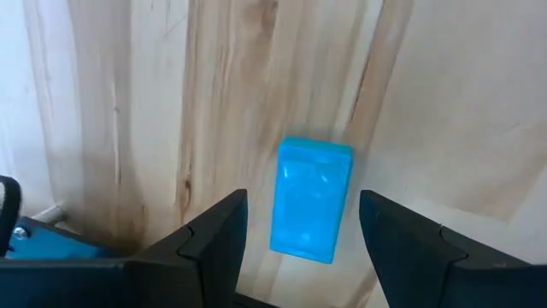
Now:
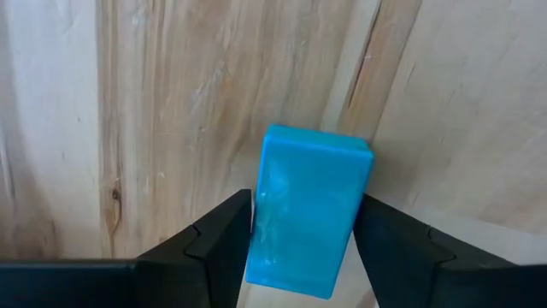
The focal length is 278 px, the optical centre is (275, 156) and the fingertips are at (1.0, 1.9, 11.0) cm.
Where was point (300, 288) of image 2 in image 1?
[308, 256]
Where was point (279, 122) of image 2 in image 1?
[301, 135]
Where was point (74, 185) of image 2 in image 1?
[160, 177]
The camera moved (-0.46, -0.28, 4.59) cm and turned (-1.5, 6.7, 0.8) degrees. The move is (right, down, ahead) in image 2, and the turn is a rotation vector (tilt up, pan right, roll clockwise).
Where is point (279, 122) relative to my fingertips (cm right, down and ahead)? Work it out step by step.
Same point in image 1: (301, 135)
Lens distortion: small, but the shift is too small to rely on once the turn is undone
Estimated depth ~ 10.0 cm
Right of the camera = (x - centre x) * depth / focal length = (279 - 275) * 10.0 / 278 = 0.1 cm
Down from the camera = (y - centre y) * depth / focal length = (122 - 156) * 10.0 / 278 = -1.2 cm
Offset = (right, down, depth) - fingertips = (0.1, -1.2, 10.0) - (1.0, 1.9, 11.0) = (-0.9, -3.1, -1.0) cm
If I closed now, would that point be between the fingertips? no
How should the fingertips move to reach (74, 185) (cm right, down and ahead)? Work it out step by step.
Same point in image 1: (160, 177)
Lens distortion: small
With the camera's turn undone = (160, 177) rotated by (1.5, -6.7, -0.8) degrees = (120, 173)
Shift in x = 120 - 74 = 46 px
Pixels from centre = 120 - 275 = -155 px
Depth = (focal length * move right - pixels from centre * move ahead) / shift = (278 * (-0.46) - (-155) * 4.59) / 46 = (-127.88 - (-711.45)) / 46 = 583.57 / 46 = 12.7 cm
Right of the camera = (x - centre x) * depth / focal length = (74 - 275) * 12.7 / 278 = -9.2 cm
Down from the camera = (y - centre y) * depth / focal length = (185 - 156) * 12.7 / 278 = 1.3 cm
Offset = (right, down, depth) - fingertips = (-9.2, 1.3, 12.7) - (1.0, 1.9, 11.0) = (-10.2, -0.6, 1.7) cm
If I closed now, would that point be between the fingertips? no
